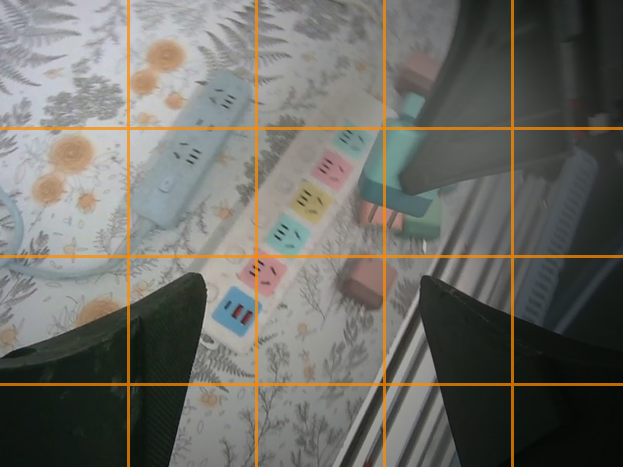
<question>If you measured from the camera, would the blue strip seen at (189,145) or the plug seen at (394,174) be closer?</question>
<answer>plug</answer>
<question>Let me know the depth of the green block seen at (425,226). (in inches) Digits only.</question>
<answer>15.5</answer>
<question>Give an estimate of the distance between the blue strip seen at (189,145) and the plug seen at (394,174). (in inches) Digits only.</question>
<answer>9.5</answer>
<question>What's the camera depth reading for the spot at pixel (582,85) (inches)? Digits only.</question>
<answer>6.6</answer>
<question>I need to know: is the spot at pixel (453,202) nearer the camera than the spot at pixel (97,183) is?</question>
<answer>No</answer>
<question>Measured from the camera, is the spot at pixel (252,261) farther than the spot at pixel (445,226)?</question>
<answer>No</answer>
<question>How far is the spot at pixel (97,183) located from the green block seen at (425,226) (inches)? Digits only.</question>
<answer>13.2</answer>
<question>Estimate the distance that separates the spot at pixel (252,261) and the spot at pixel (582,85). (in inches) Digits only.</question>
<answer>10.7</answer>
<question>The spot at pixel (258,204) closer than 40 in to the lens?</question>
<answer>Yes</answer>
